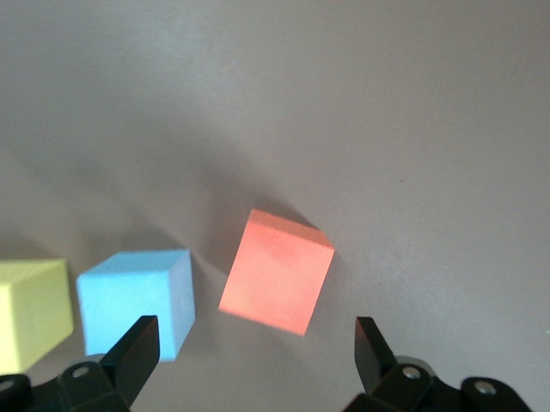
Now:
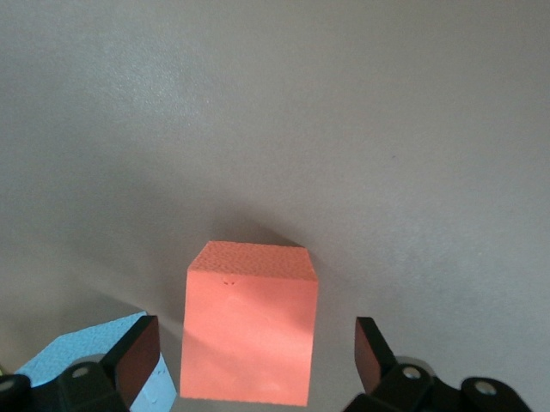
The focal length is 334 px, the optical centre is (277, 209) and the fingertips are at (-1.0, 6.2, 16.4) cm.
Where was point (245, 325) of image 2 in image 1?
[277, 268]
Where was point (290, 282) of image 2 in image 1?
[316, 246]
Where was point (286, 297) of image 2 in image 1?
[310, 256]
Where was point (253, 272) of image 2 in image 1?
[292, 233]
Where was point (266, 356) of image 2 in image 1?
[286, 294]
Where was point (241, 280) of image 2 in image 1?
[283, 237]
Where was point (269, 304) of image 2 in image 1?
[297, 257]
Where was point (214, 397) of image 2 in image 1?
[242, 315]
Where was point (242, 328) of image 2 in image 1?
[275, 270]
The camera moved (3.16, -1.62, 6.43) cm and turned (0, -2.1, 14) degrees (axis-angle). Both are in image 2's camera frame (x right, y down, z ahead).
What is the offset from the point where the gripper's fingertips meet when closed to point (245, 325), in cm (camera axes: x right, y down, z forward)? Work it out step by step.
Match in image 1: (277, 268)
Lens distortion: small
Corrected for the turn = (277, 268) rotated by (0, 2.1, -14) degrees = (303, 265)
Shift in y = 265 - 325 = -60 px
Pixels from centre = 265 - 209 = 56 px
Depth = (focal length × move down - pixels from centre × move ahead) / shift = (334 × (-1.62) - 56 × 6.43) / (-60) = (-541.08 - 360.08) / (-60) = -901.16 / (-60) = 15.0 cm
Right of the camera = (x - centre x) × depth / focal length = (245 - 277) × 15.0 / 334 = -1.4 cm
Down from the camera = (y - centre y) × depth / focal length = (325 - 209) × 15.0 / 334 = 5.2 cm
From the fingertips = (right, down, depth) - fingertips = (-1.4, 5.2, 15.0) - (-1.0, 6.2, 16.4) = (-0.4, -1.0, -1.4) cm
Is that point where the fingertips would close? maybe
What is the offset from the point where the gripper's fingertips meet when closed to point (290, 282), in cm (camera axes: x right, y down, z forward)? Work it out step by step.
Match in image 1: (316, 246)
Lens distortion: small
Corrected for the turn = (316, 246) rotated by (0, 2.1, -14) degrees = (336, 234)
Shift in y = 234 - 282 = -48 px
Pixels from centre = 234 - 209 = 25 px
Depth = (focal length × move down - pixels from centre × move ahead) / shift = (334 × (-1.62) - 25 × 6.43) / (-48) = (-541.08 - 160.75) / (-48) = -701.83 / (-48) = 14.6 cm
Right of the camera = (x - centre x) × depth / focal length = (290 - 277) × 14.6 / 334 = 0.6 cm
Down from the camera = (y - centre y) × depth / focal length = (282 - 209) × 14.6 / 334 = 3.2 cm
From the fingertips = (right, down, depth) - fingertips = (0.6, 3.2, 14.6) - (-1.0, 6.2, 16.4) = (1.6, -3.0, -1.8) cm
Is that point where the fingertips would close? no
